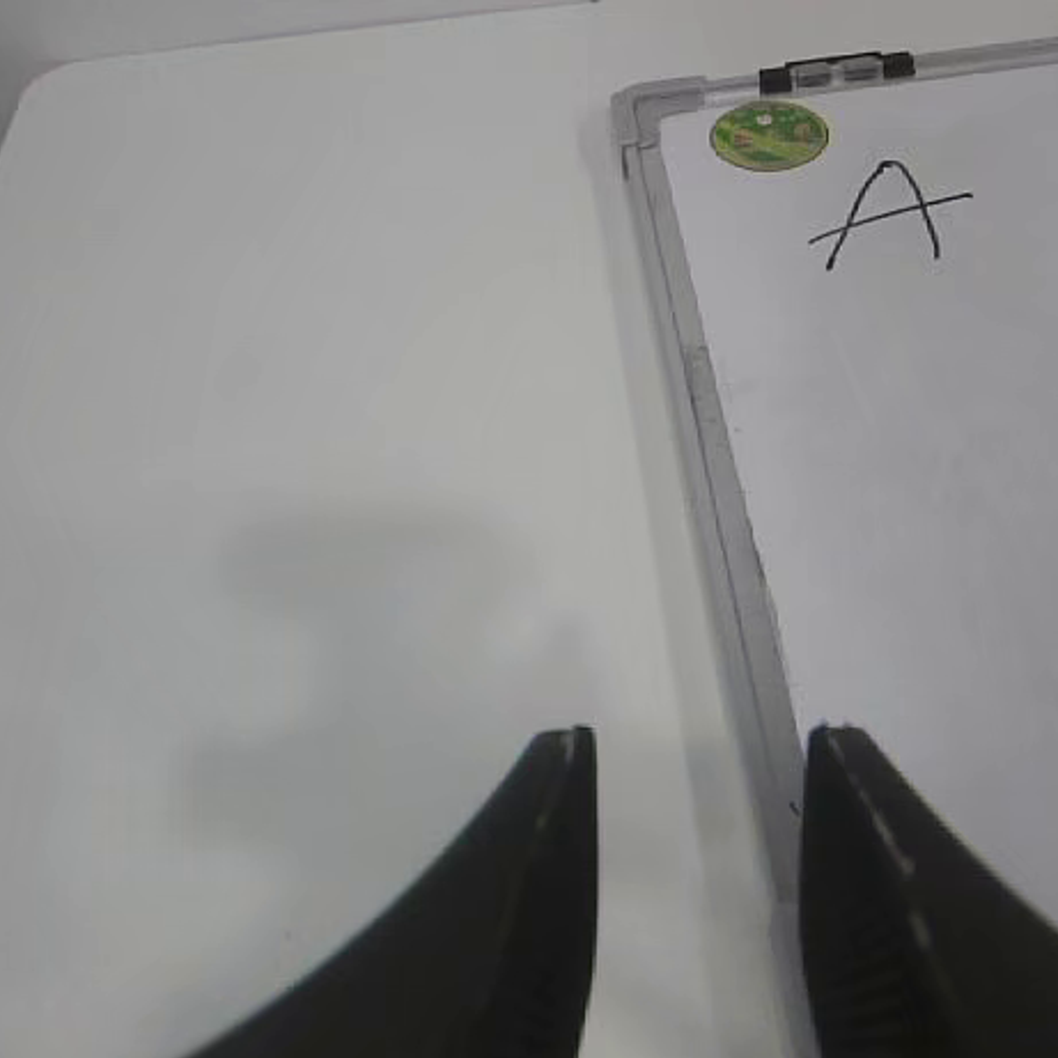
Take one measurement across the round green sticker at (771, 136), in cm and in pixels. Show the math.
Actual span ~ 5.4 cm
Endpoints: (712, 136), (827, 136)
Span in pixels = 827 - 712 = 115 px
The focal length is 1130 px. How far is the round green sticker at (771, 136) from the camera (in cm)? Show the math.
Distance = focal length * actual span / span in pixels = 1130 * 5.4 / 115 = 53.1 cm
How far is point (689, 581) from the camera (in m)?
0.383
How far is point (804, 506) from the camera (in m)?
0.398
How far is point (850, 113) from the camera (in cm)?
54.3
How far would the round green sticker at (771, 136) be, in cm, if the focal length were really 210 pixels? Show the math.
Distance = focal length * actual span / span in pixels = 210 * 5.4 / 115 = 9.9 cm
